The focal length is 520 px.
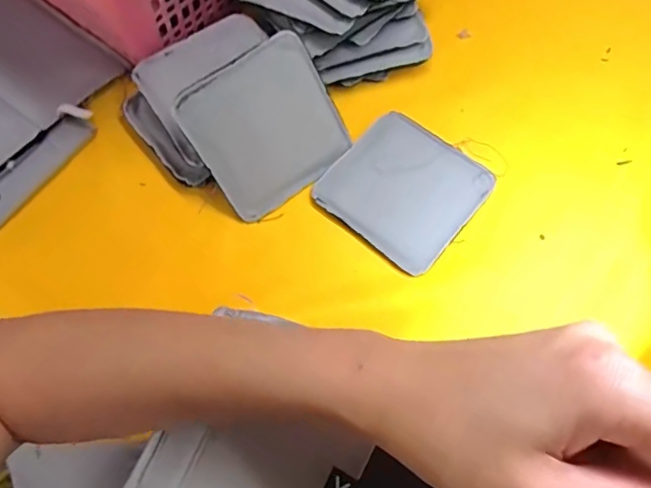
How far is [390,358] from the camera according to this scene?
200 mm

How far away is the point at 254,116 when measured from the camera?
452mm

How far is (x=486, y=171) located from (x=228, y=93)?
242 mm

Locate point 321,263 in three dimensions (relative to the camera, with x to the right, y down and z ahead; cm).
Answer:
(-0.4, 1.8, 46.9)

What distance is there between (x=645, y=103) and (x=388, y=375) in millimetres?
474

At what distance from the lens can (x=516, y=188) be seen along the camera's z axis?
0.472 m

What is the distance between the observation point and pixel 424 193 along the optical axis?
471 millimetres

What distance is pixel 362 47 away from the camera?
1.631 ft

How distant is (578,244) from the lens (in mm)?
452

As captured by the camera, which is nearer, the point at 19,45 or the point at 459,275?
the point at 459,275

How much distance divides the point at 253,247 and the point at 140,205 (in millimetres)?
114

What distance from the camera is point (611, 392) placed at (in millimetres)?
155

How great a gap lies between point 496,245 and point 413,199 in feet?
0.274

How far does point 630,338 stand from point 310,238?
0.277 metres

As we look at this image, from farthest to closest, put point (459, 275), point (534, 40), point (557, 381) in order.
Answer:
1. point (534, 40)
2. point (459, 275)
3. point (557, 381)

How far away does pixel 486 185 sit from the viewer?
474 millimetres

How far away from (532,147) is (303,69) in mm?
230

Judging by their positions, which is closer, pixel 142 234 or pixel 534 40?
pixel 142 234

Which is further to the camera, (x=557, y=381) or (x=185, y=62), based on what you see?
(x=185, y=62)

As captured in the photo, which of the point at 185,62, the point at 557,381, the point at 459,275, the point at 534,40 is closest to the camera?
the point at 557,381

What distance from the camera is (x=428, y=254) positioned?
45.2cm

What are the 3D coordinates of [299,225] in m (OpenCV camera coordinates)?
(-0.024, -0.017, 0.476)

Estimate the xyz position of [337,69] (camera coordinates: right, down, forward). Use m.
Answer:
(0.011, -0.169, 0.504)
